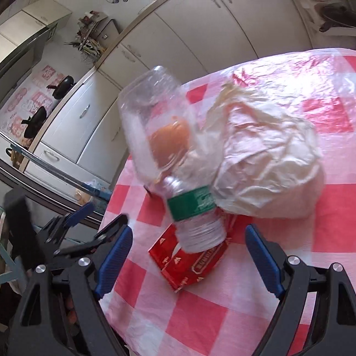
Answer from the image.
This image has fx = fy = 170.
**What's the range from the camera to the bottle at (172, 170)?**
I'd say 0.127 m.

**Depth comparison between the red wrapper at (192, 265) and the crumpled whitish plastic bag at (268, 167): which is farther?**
It's the red wrapper.

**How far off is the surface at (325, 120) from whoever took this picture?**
It's about 0.121 m away.

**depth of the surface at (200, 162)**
It's about 0.121 m away.

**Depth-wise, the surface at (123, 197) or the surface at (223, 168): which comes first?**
The surface at (223, 168), by the look of it.

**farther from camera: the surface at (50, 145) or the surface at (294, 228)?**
The surface at (50, 145), I'd say.

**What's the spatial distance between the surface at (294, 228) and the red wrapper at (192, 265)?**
Roughly 0.099 m.

